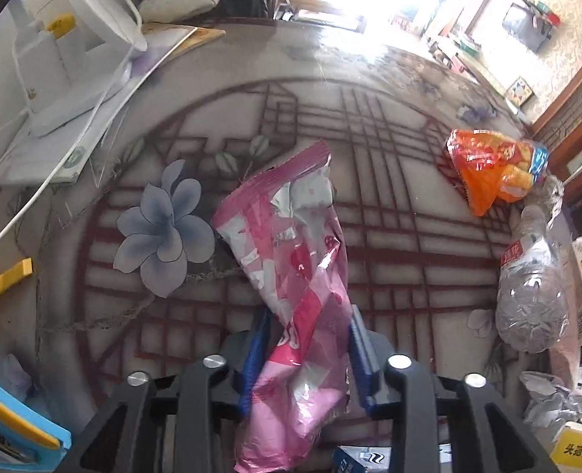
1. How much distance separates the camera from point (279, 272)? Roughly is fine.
11 centimetres
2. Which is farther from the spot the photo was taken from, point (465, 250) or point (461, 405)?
point (465, 250)
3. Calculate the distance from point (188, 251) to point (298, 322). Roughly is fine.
9 centimetres
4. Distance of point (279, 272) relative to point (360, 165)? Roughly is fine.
13 centimetres
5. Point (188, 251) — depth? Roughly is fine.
15 centimetres
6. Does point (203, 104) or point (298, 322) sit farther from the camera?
point (203, 104)
